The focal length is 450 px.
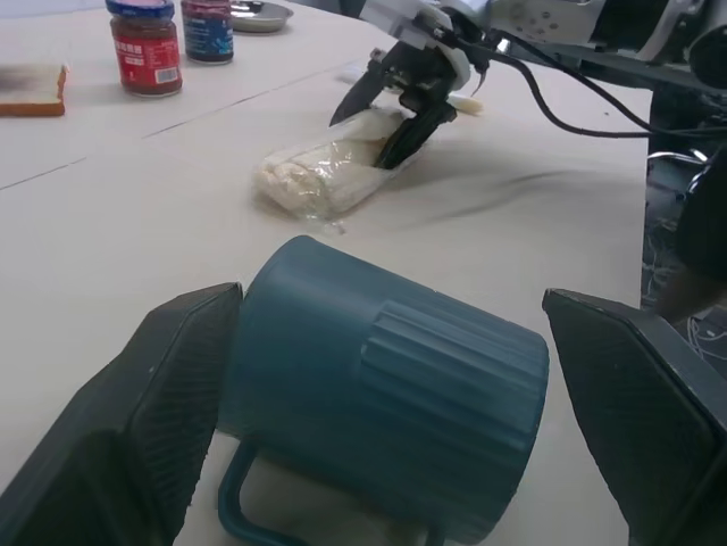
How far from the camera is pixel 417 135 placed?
0.344m

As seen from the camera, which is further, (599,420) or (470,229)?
(470,229)

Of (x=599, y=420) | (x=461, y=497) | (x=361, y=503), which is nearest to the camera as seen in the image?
(x=599, y=420)

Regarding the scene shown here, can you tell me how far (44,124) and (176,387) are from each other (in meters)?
0.409

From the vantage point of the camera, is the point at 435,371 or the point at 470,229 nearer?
the point at 435,371

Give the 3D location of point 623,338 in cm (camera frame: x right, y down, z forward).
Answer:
(4.2, 1.0, 7.2)

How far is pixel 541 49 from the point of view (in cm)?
35.7

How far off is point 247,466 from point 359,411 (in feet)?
0.172

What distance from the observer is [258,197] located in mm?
320

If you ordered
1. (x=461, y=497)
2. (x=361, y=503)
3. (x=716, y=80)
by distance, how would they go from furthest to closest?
(x=716, y=80) > (x=361, y=503) > (x=461, y=497)

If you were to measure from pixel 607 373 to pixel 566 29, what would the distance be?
34.7cm

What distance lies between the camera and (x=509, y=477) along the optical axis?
0.119 m

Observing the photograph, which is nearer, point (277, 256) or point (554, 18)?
point (277, 256)

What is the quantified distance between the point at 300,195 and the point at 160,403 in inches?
9.75

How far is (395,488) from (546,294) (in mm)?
70

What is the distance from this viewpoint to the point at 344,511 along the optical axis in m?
0.158

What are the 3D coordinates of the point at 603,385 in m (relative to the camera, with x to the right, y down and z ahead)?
(0.041, 0.019, 0.076)

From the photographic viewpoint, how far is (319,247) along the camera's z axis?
159 mm

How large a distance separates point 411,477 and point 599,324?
7.1 centimetres

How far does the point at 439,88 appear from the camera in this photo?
0.336m

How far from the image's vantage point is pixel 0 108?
1.187ft

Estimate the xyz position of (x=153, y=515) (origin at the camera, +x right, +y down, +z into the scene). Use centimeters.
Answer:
(-2.9, 3.4, 6.2)

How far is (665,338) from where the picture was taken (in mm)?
68
